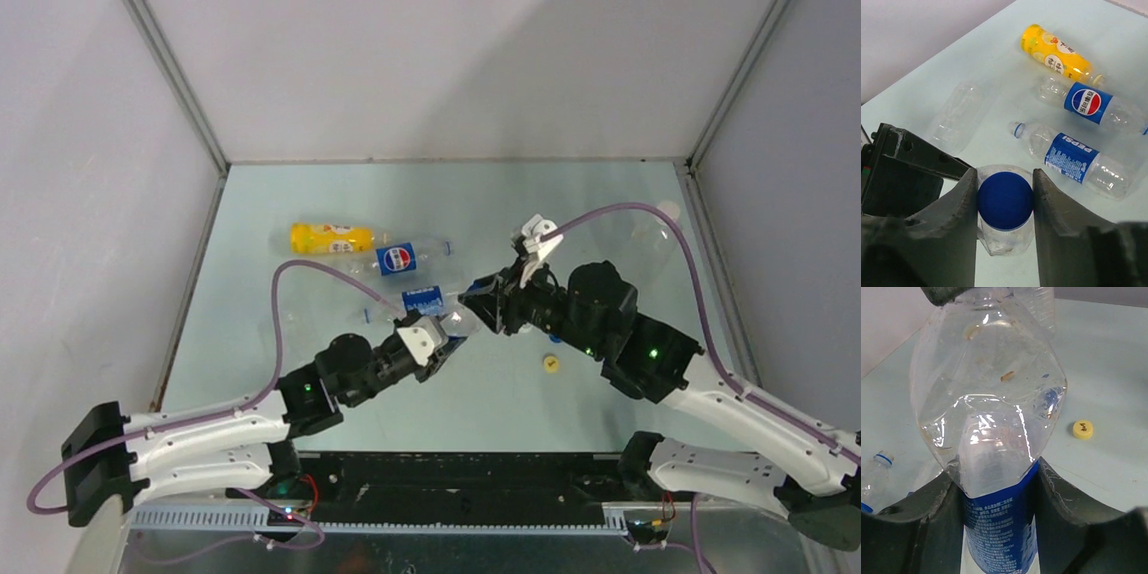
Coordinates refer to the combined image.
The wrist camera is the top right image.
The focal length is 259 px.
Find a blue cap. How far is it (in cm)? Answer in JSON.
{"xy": [1004, 202], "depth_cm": 12.3}
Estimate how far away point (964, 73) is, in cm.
65.4
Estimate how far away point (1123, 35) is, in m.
0.613
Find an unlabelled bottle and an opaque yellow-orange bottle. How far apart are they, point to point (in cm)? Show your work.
Unlabelled bottle: pixel (958, 116), depth ≈ 58.7 cm
Opaque yellow-orange bottle: pixel (1054, 54), depth ≈ 54.4 cm
Difference across the image ≈ 24.7 cm
Depth difference = 58.7 − 54.4 = 4.3 cm
Distance = √(difference across the image² + depth difference²) = √(24.7² + 4.3²) = 25.1 cm
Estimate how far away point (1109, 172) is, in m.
0.402
